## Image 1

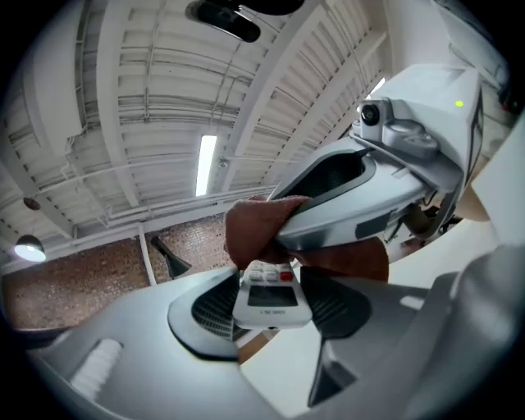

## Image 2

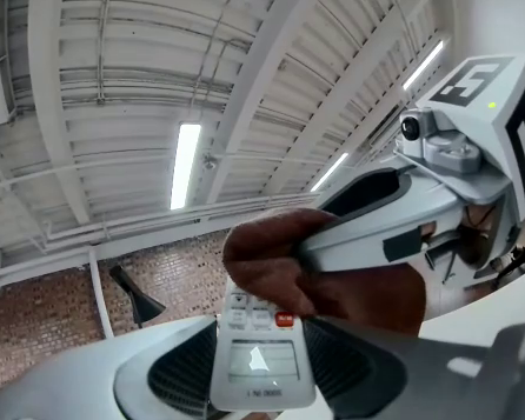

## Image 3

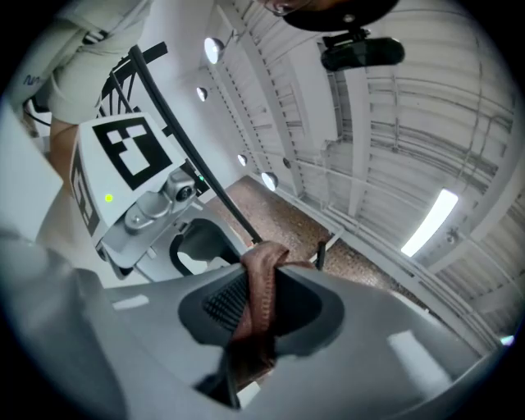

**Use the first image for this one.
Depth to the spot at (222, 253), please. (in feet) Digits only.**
8.3

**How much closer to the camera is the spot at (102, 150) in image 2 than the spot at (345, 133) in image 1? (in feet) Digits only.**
7.1

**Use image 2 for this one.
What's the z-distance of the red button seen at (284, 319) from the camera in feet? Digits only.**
0.3

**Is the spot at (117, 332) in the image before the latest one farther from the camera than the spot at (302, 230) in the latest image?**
no

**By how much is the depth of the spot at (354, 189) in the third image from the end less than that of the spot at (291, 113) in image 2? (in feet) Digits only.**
8.4

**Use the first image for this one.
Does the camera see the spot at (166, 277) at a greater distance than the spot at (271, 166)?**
no

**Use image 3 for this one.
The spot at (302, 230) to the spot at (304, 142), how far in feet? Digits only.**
7.2

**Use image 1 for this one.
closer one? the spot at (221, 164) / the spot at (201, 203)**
spot at (221, 164)

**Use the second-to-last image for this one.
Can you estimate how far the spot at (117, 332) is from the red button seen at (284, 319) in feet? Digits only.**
9.0

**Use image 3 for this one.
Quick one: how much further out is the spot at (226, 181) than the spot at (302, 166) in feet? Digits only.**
10.1

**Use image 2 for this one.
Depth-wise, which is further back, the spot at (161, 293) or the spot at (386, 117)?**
spot at (386, 117)

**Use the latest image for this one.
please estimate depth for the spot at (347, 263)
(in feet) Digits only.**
6.9

